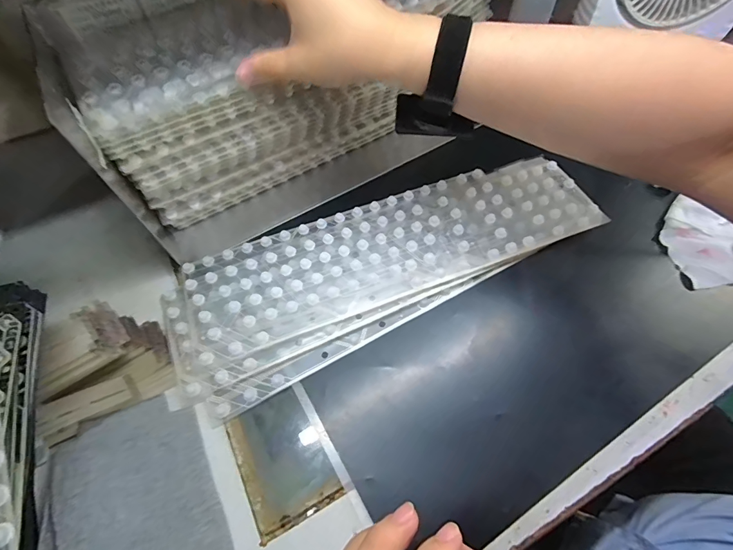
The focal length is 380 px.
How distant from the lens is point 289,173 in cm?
42.4

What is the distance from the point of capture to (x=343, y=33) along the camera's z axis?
0.895 feet

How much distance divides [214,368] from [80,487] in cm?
11.6

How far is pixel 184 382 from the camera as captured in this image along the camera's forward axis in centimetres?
30.7

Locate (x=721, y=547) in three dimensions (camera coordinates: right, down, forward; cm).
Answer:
(28.8, 22.1, 30.6)

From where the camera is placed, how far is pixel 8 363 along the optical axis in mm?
228

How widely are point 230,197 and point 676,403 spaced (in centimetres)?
44.0

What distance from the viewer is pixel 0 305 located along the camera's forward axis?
244 millimetres

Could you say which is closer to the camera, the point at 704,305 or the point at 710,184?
the point at 710,184

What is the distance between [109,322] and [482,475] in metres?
0.316

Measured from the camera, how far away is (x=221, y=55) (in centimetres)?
32.1

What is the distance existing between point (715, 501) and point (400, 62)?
0.495 m

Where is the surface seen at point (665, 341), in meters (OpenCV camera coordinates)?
(0.259, 0.058, 0.327)

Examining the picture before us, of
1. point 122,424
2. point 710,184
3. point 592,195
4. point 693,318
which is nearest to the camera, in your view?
point 710,184

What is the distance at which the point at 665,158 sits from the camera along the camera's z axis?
25.7cm

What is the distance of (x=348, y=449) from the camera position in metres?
0.279

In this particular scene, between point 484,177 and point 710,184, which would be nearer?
point 710,184

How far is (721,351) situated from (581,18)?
0.484 metres

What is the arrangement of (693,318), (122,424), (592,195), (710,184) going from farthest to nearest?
(592,195) → (693,318) → (122,424) → (710,184)

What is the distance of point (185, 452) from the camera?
28.2 centimetres

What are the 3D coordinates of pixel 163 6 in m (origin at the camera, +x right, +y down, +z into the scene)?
(-0.188, -0.249, 0.350)

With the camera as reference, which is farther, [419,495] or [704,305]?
[704,305]

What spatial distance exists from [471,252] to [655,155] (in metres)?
0.152
